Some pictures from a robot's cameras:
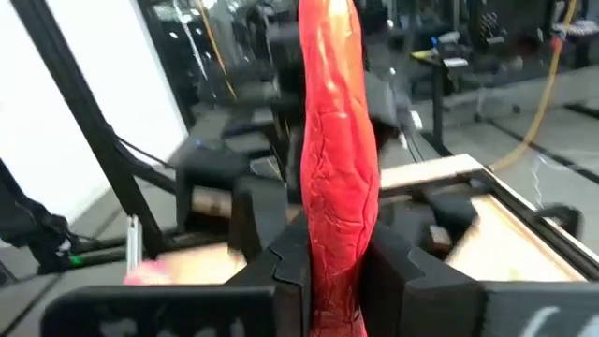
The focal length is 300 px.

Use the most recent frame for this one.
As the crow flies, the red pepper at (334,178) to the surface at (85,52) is 3.3 m.
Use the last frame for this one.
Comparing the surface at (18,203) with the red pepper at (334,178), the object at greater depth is the surface at (18,203).
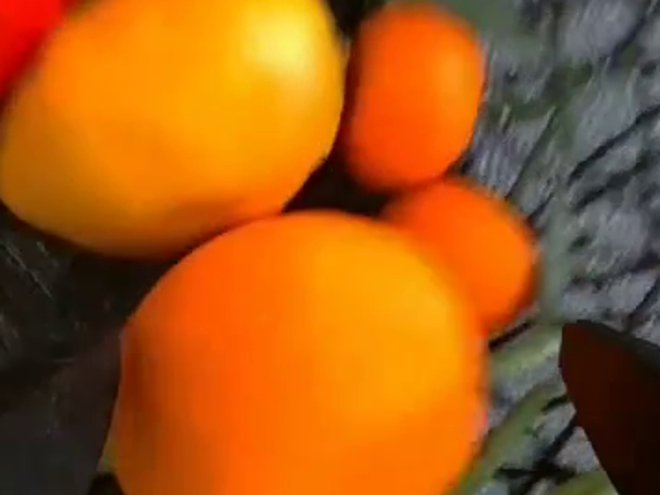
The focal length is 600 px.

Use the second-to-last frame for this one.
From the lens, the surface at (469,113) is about 3.2 m away.
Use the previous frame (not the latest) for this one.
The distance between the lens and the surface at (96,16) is 2.7 m.
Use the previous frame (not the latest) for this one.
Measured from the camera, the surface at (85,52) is 2.6 m away.
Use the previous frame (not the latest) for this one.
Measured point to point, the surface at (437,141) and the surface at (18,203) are 2.8 m apart.
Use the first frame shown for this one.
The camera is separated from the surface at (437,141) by 2.7 m.
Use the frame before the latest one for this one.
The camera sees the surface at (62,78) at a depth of 0.5 m.
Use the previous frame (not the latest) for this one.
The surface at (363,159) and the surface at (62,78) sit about 0.6 m from each other.
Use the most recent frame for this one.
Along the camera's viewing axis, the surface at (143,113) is 0.1 m out.
